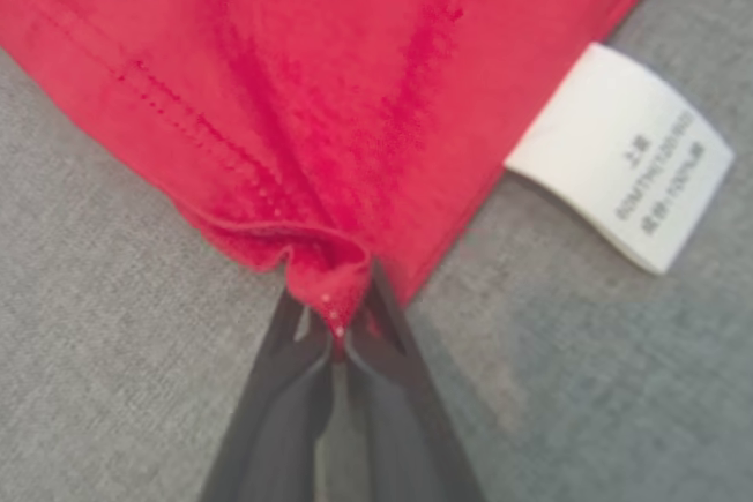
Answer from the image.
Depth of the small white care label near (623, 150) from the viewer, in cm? 8.9
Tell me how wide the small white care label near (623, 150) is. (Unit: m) 0.030
